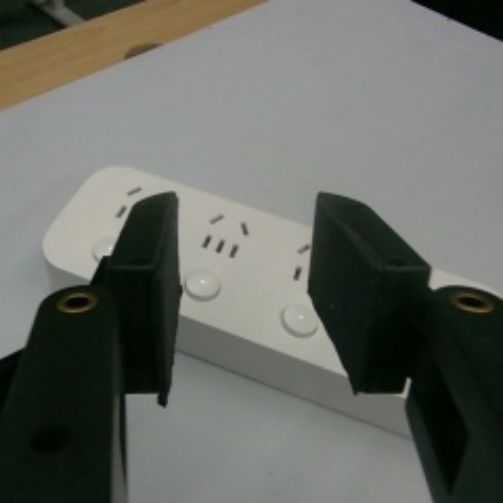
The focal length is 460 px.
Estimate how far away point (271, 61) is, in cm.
35.6
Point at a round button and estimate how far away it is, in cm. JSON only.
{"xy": [298, 315], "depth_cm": 18.6}
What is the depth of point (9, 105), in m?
0.329
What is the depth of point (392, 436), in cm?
19.1
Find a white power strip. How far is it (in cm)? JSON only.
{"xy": [252, 330], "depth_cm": 18.2}
